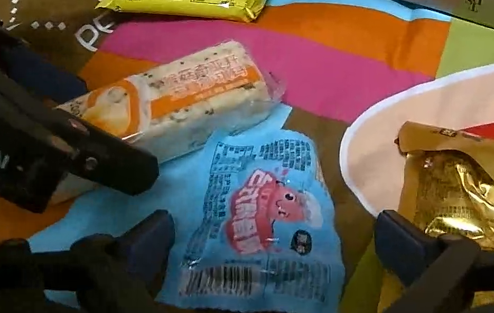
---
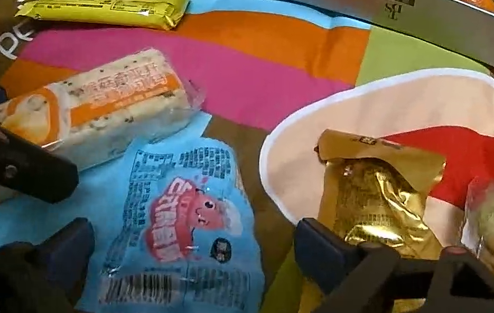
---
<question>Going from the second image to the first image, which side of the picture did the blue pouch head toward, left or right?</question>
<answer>right</answer>
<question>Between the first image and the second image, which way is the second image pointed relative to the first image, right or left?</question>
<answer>right</answer>
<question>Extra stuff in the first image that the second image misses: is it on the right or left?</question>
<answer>left</answer>
